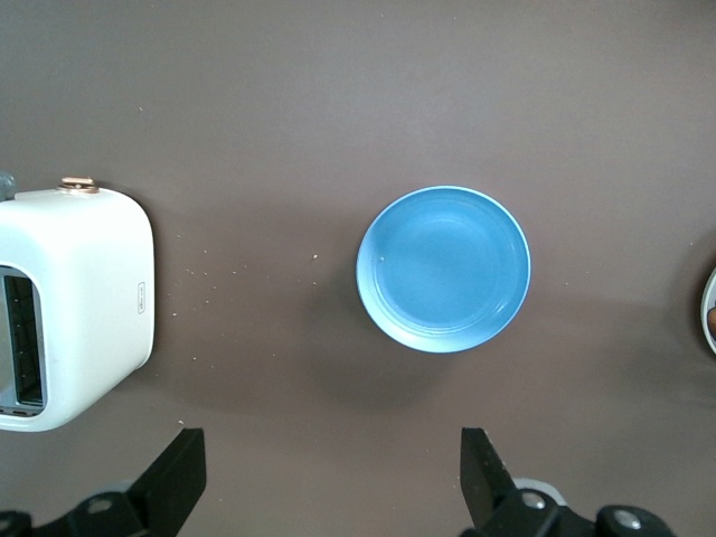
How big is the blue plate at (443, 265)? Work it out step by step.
True size: about 19.6 cm
Edges: (357, 269), (529, 269)
Apparent size = 529 - 357 = 172 px
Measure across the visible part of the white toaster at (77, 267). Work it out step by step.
True size: about 24.9 cm
Edges: (77, 178), (77, 415)
Apparent size = 415 - 178 = 237 px
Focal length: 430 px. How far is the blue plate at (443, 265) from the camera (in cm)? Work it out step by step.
Distance from the camera = focal length * true size / apparent size = 430 * 19.6 / 172 = 49.0 cm
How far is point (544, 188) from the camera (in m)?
0.49
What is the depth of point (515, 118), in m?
0.47
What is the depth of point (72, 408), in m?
0.42
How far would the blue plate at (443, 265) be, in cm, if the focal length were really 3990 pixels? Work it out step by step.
Distance from the camera = focal length * true size / apparent size = 3990 * 19.6 / 172 = 454.7 cm
